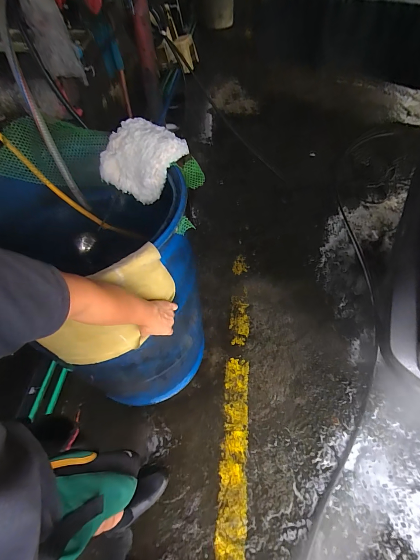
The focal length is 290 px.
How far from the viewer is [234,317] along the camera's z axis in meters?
1.518

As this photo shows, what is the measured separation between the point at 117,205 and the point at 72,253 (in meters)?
0.224

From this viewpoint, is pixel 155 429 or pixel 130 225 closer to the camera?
pixel 130 225

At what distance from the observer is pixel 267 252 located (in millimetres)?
1755

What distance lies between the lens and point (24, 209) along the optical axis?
33.08 inches

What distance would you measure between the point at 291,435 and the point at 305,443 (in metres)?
0.059

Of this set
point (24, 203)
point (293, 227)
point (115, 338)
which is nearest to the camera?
point (115, 338)

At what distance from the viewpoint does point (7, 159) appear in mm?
803

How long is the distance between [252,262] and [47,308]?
1.451 metres

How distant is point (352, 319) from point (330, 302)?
13.8 cm

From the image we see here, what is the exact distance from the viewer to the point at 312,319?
148.9 centimetres

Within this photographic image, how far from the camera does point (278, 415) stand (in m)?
1.247

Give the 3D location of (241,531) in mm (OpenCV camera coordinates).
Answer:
(114, 900, 1042)

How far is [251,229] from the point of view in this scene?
1882 mm

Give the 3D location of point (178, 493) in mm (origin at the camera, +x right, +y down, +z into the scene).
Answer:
(-121, 814, 1108)

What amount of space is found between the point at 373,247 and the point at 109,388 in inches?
63.29

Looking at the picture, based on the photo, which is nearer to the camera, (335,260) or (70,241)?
(70,241)

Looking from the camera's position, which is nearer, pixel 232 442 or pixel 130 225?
pixel 130 225

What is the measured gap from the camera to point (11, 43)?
843 mm

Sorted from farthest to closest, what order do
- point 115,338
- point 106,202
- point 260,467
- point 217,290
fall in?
point 217,290 > point 260,467 > point 106,202 > point 115,338

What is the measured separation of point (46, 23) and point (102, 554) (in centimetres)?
159.9

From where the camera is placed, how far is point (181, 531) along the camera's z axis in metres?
1.048

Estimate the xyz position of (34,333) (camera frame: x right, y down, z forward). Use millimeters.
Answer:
(-205, 63, 340)
